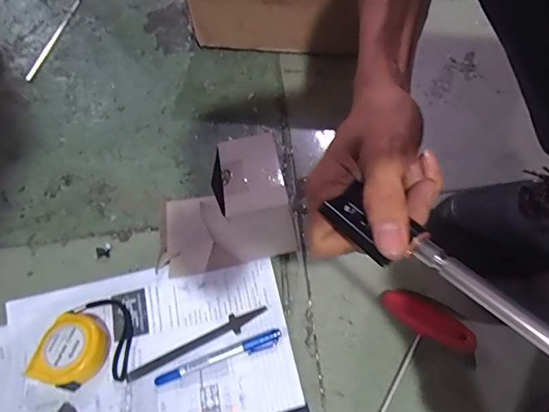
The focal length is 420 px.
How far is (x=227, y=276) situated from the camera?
0.478 m

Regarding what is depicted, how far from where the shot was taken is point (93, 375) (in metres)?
0.422

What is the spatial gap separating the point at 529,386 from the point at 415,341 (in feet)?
0.343

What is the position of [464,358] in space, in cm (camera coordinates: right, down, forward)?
(18.4, 14.7, 40.8)

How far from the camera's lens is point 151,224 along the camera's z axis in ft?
1.758

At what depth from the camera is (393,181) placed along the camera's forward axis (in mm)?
238

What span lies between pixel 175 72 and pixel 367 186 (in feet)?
1.799

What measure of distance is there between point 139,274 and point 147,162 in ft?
0.603

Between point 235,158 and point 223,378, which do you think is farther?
point 235,158

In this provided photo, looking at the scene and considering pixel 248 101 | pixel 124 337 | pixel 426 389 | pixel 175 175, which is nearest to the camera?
pixel 426 389

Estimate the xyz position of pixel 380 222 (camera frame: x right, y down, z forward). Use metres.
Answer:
(0.058, 0.009, 0.231)

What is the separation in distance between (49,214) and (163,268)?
0.193m

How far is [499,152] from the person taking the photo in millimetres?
546

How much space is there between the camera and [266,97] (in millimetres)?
648

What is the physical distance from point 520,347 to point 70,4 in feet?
3.076

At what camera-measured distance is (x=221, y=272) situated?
1.574 feet

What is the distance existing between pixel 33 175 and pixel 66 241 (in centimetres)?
13.6

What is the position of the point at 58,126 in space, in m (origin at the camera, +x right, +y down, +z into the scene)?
(-0.332, -0.122, 0.653)

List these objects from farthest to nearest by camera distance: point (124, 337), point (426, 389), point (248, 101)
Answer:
point (248, 101) → point (124, 337) → point (426, 389)

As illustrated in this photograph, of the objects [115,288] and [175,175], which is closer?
[115,288]

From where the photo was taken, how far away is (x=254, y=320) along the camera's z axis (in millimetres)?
450

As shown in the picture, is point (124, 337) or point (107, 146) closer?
point (124, 337)

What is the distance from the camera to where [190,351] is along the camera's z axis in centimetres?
43.8
